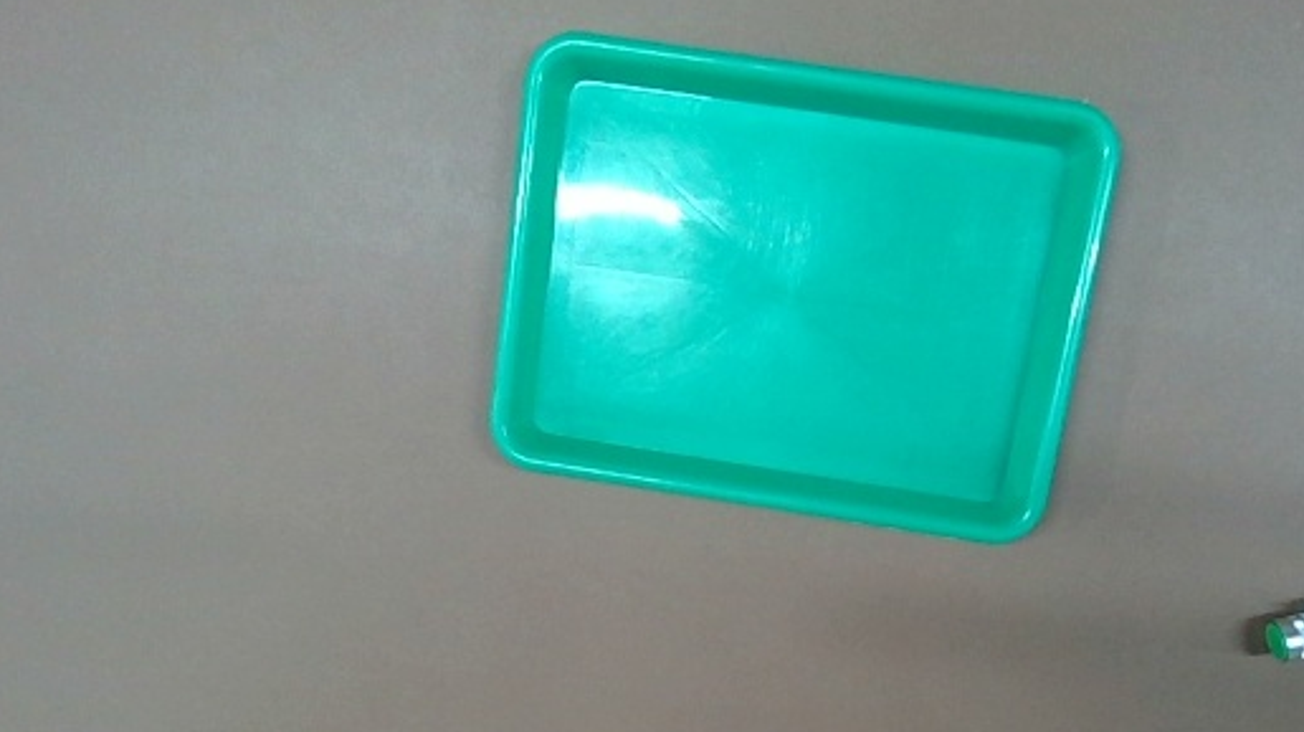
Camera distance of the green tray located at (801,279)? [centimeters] 59.3
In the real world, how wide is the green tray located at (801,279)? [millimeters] 338
